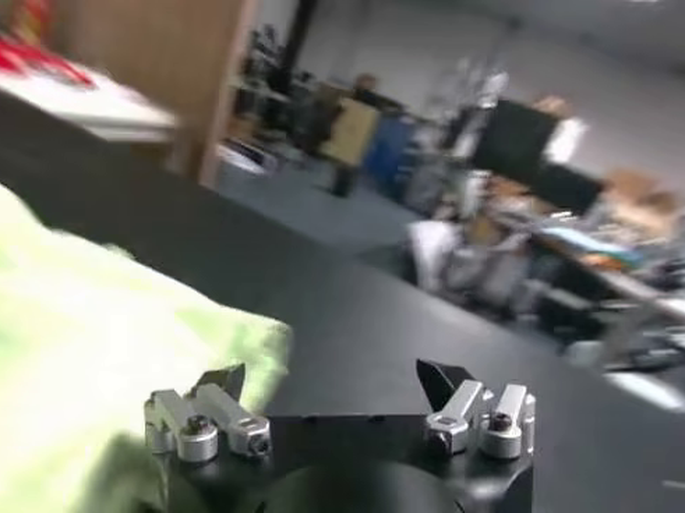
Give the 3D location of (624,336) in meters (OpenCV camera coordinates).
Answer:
(0.878, 0.251, 1.485)

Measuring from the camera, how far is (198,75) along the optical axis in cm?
142.2

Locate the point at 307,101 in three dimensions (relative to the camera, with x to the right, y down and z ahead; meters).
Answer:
(-0.492, -2.143, 6.346)

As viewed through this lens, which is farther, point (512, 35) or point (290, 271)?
point (512, 35)

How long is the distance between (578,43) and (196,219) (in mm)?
7485

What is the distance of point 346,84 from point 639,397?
7.377 metres

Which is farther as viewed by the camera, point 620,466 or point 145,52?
point 145,52

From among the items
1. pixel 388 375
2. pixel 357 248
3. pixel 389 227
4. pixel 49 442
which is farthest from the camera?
pixel 389 227

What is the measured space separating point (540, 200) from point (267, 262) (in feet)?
12.351

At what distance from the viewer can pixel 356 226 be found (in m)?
4.248

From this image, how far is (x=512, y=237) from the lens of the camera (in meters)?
2.012

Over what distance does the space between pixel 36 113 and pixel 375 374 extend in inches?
23.75

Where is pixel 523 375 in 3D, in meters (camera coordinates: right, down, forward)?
(0.175, 0.115, 0.454)

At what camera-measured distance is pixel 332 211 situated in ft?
14.705

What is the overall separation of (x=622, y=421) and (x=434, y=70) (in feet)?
23.947

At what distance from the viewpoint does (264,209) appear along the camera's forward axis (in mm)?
3602

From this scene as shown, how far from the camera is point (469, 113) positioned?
2.902m

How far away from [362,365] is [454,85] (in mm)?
7385

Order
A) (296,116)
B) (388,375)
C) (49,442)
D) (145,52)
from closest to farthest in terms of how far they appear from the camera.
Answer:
1. (49,442)
2. (388,375)
3. (145,52)
4. (296,116)

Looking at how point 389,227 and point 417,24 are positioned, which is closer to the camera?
point 389,227

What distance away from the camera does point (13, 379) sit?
0.190 m

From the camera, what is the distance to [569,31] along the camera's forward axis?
6.511 metres

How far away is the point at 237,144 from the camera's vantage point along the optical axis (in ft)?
16.268
